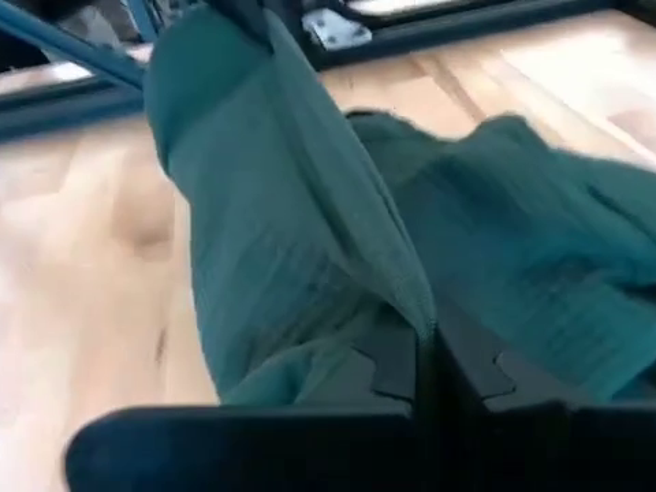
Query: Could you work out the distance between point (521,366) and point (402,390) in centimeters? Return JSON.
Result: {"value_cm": 2.0}
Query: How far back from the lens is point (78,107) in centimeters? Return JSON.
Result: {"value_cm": 43.0}
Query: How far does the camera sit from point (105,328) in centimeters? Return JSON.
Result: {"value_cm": 24.9}
